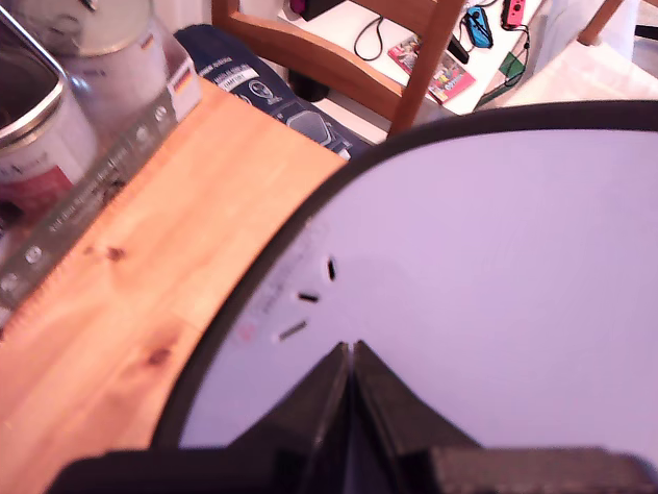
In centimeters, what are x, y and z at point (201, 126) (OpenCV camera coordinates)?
(-12.2, -11.5, 45.4)

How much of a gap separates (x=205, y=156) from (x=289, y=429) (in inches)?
15.36

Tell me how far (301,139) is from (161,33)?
150mm

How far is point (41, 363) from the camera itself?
1.181 ft

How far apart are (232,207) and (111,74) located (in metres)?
0.139

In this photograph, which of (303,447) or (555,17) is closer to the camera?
(303,447)

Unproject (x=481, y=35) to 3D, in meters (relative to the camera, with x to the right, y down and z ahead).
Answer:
(0.326, -0.451, 1.009)

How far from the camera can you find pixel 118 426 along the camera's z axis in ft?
1.143

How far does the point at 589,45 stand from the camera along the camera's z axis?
0.929 metres

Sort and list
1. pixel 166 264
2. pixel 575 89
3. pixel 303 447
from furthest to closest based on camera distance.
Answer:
1. pixel 575 89
2. pixel 166 264
3. pixel 303 447

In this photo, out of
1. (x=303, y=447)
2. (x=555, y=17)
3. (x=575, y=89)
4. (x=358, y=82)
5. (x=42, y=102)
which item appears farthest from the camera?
(x=555, y=17)

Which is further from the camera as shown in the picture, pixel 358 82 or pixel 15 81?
pixel 358 82

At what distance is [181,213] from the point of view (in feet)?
1.368

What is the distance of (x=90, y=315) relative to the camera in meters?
0.377

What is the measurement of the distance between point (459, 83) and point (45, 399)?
86.3 centimetres

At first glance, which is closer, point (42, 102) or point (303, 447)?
point (303, 447)

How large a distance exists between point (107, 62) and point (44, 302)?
7.57 inches

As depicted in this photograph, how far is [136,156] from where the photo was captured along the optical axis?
413mm

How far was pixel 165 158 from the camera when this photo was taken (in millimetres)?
435

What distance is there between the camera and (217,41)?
0.607m

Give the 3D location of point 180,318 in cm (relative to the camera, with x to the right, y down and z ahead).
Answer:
(-12.0, 5.8, 38.3)

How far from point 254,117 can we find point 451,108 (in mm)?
537

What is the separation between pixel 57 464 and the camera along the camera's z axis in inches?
13.18
